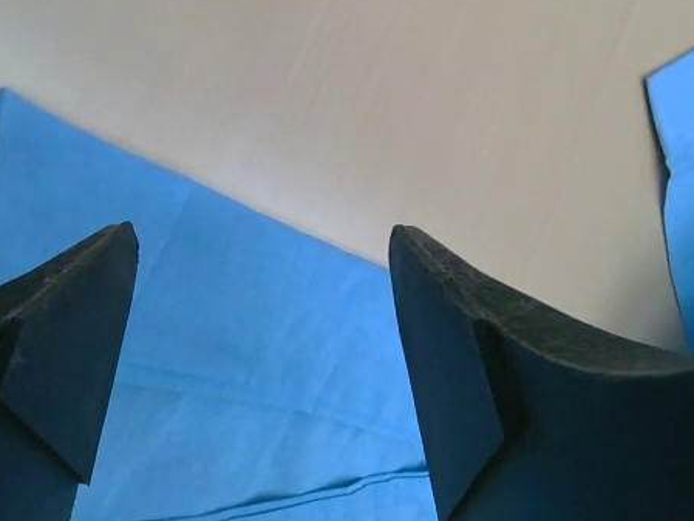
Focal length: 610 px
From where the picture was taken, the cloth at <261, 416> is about 27.9 centimetres away.
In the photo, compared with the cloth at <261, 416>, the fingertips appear higher.
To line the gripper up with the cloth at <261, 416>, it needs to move 0.5 centimetres left.
